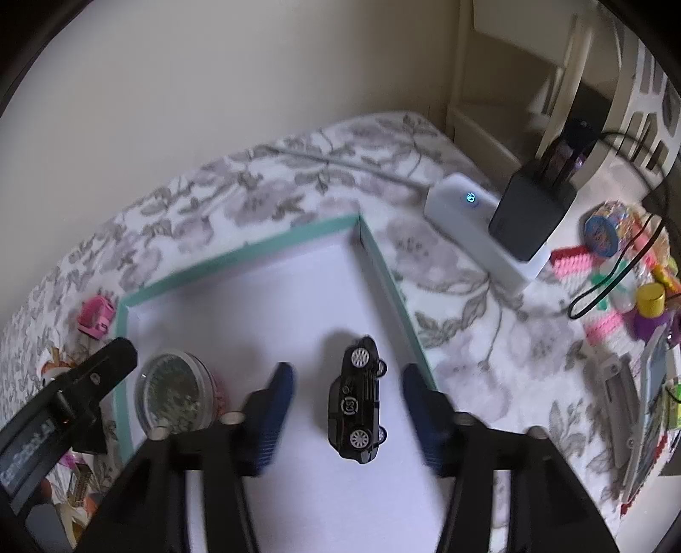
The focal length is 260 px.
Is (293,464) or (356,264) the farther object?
(356,264)

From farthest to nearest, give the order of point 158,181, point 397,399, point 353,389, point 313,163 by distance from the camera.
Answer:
point 158,181, point 313,163, point 397,399, point 353,389

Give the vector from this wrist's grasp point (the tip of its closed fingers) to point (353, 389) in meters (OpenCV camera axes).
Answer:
(0.003, 0.011, 0.005)

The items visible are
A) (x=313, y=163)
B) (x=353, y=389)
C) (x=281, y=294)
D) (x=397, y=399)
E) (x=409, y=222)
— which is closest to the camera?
(x=353, y=389)

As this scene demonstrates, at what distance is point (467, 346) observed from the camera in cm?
17.1

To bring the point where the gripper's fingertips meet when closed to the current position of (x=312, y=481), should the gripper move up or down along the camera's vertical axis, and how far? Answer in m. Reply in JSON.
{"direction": "down", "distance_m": 0.079}

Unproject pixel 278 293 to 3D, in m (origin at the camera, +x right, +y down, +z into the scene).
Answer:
(-0.051, -0.005, 0.196)

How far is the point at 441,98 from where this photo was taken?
0.323 m

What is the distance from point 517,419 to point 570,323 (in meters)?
0.103

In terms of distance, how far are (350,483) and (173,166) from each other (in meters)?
0.429

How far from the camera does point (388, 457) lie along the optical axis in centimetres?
14.2

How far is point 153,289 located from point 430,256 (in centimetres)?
23.7

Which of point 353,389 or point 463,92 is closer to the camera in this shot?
point 353,389

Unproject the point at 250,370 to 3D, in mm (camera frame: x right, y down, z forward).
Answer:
(-67, 50, 171)

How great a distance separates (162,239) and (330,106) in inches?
11.34

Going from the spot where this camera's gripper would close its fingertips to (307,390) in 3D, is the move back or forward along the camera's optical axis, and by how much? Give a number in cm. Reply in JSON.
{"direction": "forward", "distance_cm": 3.5}

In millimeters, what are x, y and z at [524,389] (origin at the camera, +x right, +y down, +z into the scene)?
(131, 66, 151)

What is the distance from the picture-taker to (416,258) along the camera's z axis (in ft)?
0.669

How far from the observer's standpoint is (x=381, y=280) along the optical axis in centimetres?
18.5

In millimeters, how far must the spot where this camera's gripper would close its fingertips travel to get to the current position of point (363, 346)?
20

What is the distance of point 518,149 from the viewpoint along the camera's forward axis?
1.345 feet

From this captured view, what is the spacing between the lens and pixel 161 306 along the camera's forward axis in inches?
7.76

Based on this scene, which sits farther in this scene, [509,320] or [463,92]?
[463,92]

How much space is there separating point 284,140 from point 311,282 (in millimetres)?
229

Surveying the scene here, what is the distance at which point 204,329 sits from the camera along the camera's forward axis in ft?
0.613

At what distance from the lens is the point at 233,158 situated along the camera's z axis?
0.950 feet

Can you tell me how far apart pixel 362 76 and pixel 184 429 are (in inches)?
17.47
